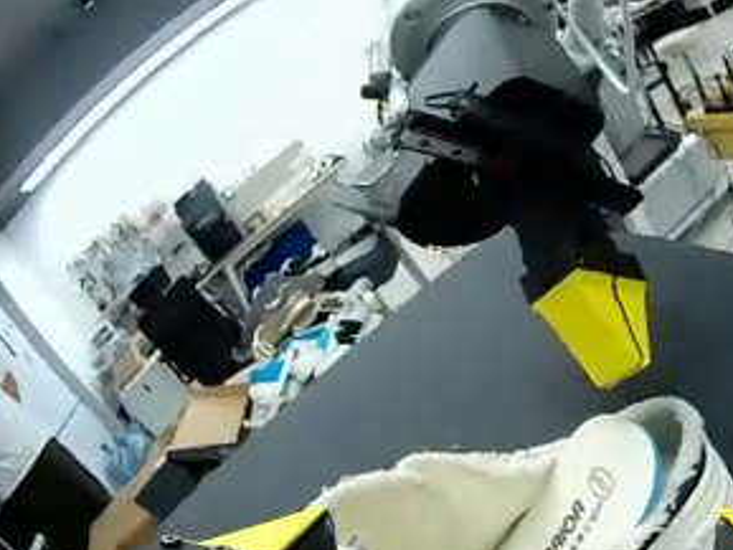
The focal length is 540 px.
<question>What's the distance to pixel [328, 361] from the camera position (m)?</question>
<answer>Roughly 1.319 metres from the viewpoint.</answer>
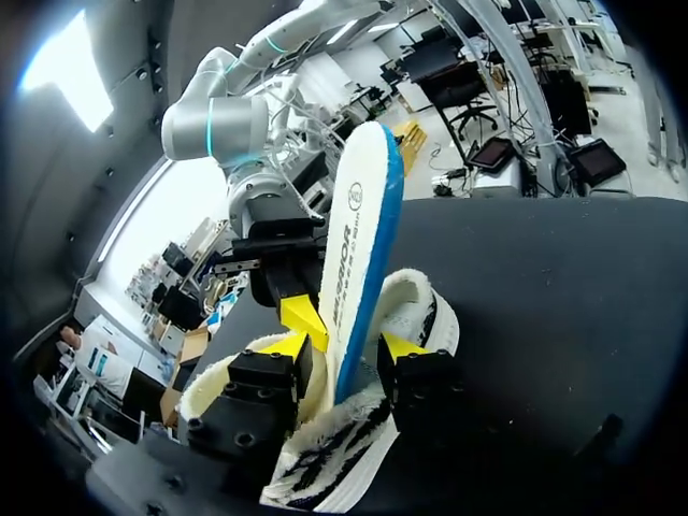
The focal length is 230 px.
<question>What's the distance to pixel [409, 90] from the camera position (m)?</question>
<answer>Roughly 3.025 metres from the viewpoint.</answer>
